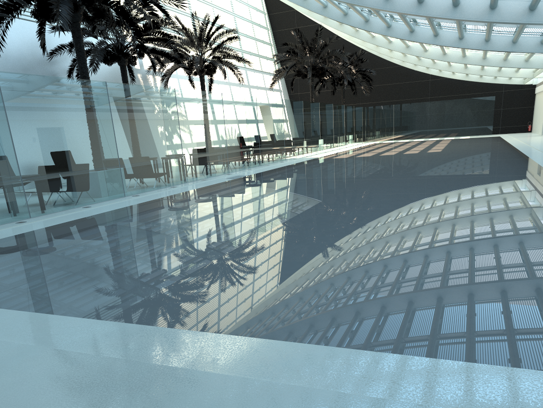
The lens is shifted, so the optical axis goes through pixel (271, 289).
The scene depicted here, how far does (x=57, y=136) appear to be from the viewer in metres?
9.55

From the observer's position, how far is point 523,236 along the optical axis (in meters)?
5.38

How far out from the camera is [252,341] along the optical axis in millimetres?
3130

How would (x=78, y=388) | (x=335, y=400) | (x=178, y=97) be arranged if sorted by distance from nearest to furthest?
(x=335, y=400) → (x=78, y=388) → (x=178, y=97)

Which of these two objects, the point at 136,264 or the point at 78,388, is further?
the point at 136,264

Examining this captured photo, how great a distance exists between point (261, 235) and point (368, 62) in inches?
1396

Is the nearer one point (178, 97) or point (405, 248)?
point (405, 248)

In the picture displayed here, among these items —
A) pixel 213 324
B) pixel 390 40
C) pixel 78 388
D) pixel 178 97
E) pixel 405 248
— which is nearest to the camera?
pixel 78 388

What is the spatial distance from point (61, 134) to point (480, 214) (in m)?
8.26

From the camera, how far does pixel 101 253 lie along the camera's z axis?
6.00 meters

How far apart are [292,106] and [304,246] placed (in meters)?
18.1

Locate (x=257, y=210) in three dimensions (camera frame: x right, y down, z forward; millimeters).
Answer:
(-258, -1469, 8495)

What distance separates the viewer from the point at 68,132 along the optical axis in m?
9.80

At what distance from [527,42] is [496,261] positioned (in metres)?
17.2

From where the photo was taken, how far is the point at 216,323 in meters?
3.49

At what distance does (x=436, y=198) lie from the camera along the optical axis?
27.4ft

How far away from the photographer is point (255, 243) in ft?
19.5

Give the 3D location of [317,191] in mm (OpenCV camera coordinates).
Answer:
(1036, -2225, 10442)

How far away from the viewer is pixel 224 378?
2.60 meters

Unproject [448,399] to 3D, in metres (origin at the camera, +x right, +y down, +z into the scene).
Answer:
(0.88, 0.54, 2.30)

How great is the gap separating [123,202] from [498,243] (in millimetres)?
8270

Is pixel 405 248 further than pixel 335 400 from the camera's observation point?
Yes

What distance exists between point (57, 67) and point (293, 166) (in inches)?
384
